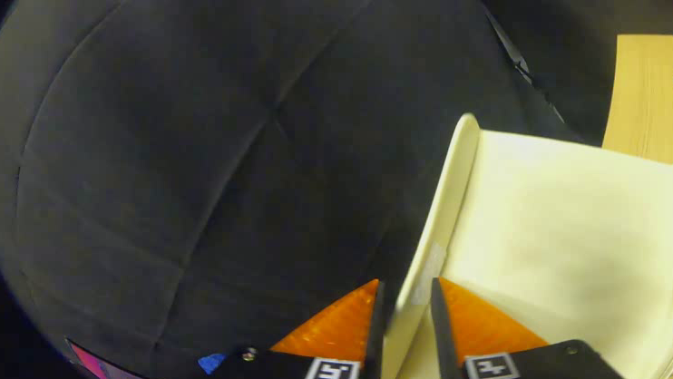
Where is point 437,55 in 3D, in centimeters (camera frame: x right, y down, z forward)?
(19.6, -31.5, 52.5)

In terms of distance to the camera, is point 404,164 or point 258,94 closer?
point 258,94

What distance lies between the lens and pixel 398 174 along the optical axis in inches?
22.49

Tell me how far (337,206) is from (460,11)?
558 mm

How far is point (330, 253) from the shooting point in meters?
0.560

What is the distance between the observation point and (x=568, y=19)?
16.14 inches

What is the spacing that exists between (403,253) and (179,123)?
52.4 cm

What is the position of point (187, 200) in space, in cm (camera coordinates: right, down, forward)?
(-23.5, 2.5, 42.4)

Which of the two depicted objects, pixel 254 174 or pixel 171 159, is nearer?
pixel 171 159

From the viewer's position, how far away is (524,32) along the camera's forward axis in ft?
1.854

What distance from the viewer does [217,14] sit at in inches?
14.19

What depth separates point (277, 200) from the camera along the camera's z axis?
0.492 meters

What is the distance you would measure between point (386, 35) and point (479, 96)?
0.926ft

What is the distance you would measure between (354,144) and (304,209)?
158 millimetres

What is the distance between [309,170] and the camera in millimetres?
501

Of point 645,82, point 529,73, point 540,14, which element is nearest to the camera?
point 645,82

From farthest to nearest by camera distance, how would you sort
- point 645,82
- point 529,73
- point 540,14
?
1. point 529,73
2. point 540,14
3. point 645,82

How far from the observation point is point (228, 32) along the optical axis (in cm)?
37.9

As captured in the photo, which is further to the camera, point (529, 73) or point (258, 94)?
point (529, 73)

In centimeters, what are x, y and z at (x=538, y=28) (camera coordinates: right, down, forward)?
(48.8, -46.9, 51.5)

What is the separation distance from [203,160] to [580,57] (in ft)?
2.879

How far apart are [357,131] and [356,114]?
3.3 centimetres

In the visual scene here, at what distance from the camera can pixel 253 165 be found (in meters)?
0.459
